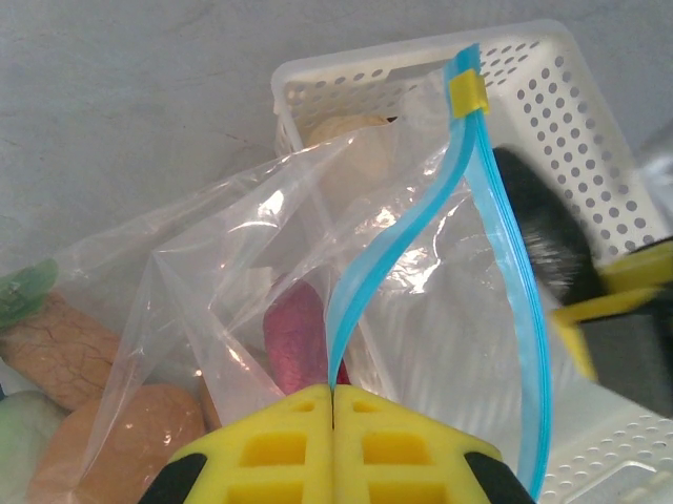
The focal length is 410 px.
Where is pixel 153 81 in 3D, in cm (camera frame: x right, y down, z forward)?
(-14.1, -13.6, 32.4)

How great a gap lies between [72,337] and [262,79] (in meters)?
0.244

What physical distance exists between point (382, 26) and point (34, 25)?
0.950ft

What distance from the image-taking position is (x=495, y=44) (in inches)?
12.82

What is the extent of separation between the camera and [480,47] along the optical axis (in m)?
0.320

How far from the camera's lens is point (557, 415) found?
336 mm

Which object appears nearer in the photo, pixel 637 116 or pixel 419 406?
pixel 419 406

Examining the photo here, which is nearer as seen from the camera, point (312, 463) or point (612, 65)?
point (312, 463)

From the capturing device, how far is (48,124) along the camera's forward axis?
0.977ft

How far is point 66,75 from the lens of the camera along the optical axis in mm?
309

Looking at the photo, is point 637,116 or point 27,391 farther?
point 637,116

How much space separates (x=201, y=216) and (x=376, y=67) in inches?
6.52

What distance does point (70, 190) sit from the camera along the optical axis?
0.954 ft

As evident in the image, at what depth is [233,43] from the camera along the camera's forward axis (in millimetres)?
349

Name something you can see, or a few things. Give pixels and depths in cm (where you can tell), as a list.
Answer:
- zipper (421,226)
- basket (590,137): 34.5 cm

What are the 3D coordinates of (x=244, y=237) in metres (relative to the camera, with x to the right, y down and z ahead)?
(-0.064, -0.012, 0.307)

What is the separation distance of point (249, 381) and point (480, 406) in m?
0.183

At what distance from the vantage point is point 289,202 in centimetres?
31.4
